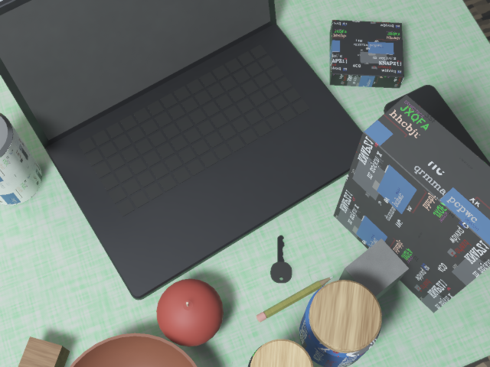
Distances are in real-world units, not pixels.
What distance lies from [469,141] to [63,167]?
1.609ft

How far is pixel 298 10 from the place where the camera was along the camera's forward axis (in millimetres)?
925

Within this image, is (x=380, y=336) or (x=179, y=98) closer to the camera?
(x=380, y=336)

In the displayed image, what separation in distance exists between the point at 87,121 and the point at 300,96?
0.263 metres

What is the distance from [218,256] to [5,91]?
1.143 ft

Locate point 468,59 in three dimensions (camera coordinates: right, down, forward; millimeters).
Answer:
(290, -161, 897)

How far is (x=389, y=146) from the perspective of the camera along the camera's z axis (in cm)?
60.6

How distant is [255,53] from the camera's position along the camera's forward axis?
2.896ft

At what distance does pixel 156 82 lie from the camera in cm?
85.7

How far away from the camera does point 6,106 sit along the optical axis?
86.6cm

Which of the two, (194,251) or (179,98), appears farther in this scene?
(179,98)

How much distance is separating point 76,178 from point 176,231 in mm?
138

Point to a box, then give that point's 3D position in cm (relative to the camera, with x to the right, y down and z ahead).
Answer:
(366, 54), at (15.2, -16.2, 86.5)

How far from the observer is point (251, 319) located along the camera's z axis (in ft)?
2.507

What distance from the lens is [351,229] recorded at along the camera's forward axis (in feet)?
2.605

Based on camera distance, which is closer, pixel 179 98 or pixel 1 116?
pixel 1 116

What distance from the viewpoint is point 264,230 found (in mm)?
805

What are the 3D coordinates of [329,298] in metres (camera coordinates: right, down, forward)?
(0.082, 0.112, 0.669)
